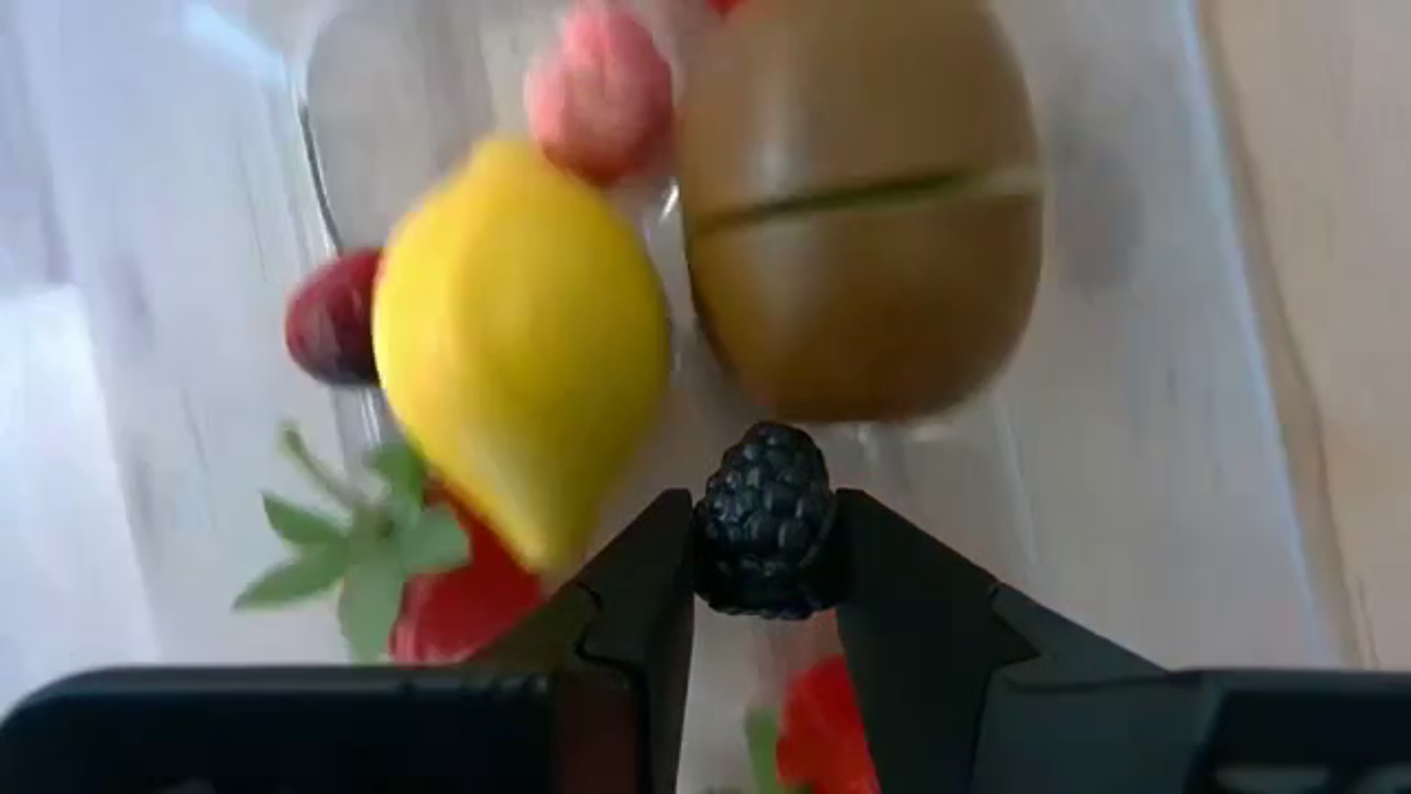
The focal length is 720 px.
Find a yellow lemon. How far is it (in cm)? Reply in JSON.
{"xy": [519, 340], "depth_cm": 9.5}
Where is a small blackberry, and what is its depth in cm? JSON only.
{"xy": [766, 523], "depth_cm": 9.3}
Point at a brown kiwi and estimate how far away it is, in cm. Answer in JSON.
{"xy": [860, 210], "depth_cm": 8.8}
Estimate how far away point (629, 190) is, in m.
0.130
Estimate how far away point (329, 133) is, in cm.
13.3
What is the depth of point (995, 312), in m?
0.093
